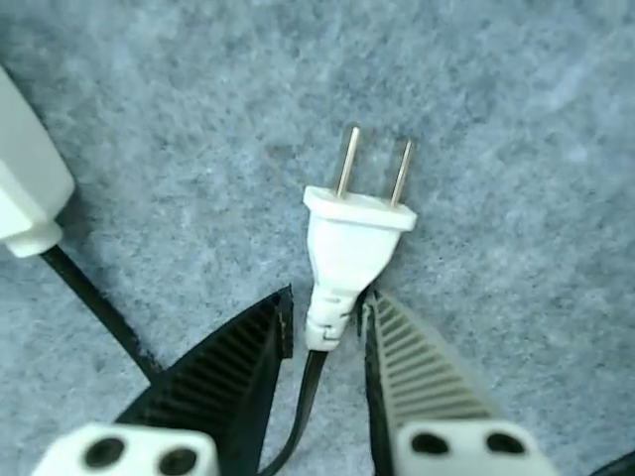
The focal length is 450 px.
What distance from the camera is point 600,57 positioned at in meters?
0.09

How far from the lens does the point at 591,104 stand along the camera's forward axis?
3.71 inches

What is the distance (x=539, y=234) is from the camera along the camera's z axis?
0.11 metres

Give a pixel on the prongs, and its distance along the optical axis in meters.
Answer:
[347,158], 0.100 meters

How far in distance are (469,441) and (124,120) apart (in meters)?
0.09

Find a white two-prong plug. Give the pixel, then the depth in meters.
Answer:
(353,233), 0.101 meters

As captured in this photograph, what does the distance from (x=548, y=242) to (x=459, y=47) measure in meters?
0.06

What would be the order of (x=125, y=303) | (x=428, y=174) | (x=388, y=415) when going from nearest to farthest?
(x=388, y=415)
(x=428, y=174)
(x=125, y=303)

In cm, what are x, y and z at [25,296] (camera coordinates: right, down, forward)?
(-7.9, 1.5, 12.2)

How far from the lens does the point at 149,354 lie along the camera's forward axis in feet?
0.44

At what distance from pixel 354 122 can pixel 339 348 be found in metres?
0.07

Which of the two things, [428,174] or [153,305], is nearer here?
[428,174]

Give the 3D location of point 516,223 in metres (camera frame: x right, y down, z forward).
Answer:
(0.049, -0.004, 0.110)

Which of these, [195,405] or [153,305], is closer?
[195,405]

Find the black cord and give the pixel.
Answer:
[303, 407]

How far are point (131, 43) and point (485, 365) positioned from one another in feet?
0.42

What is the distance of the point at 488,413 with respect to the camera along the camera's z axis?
8.0cm

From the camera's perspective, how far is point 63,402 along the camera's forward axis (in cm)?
14.6

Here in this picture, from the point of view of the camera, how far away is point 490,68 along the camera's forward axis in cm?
9.0

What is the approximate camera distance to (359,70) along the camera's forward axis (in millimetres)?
90
